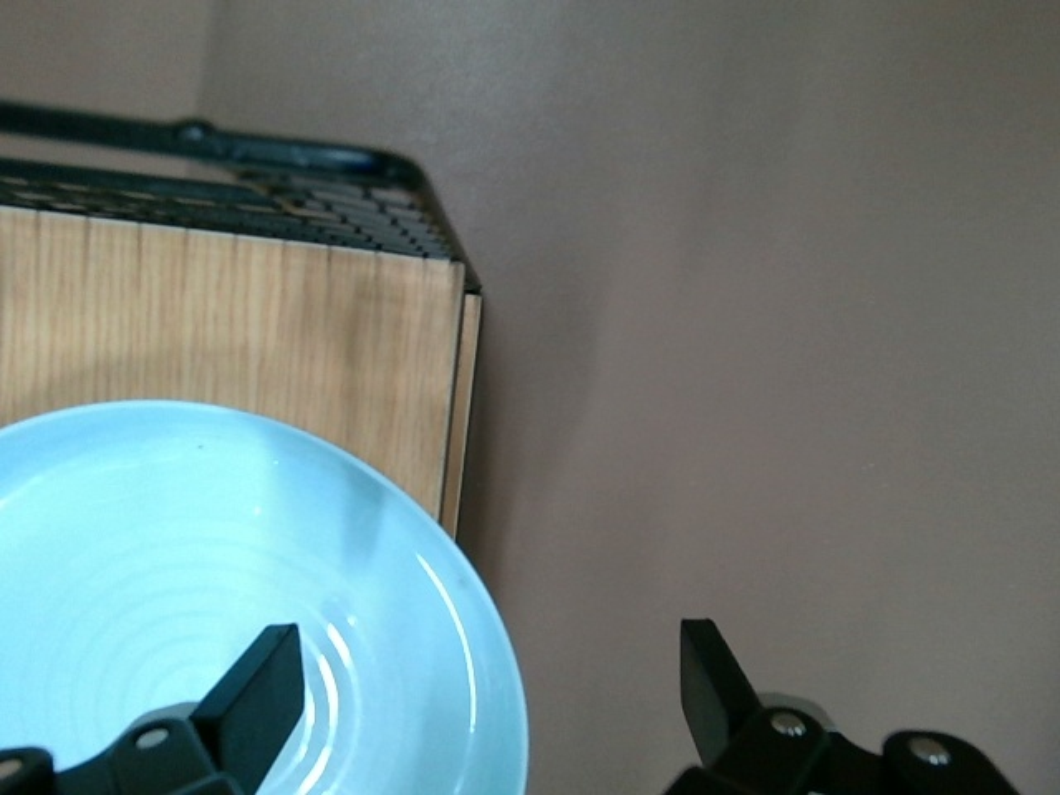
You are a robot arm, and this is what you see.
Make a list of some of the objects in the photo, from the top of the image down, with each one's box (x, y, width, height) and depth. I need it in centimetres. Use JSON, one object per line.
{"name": "black wire basket", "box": [0, 101, 480, 192], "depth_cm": 10.2}
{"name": "wooden cabinet", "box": [0, 207, 480, 326], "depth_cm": 17.5}
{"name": "light blue plate", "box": [0, 401, 527, 394], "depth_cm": 17.1}

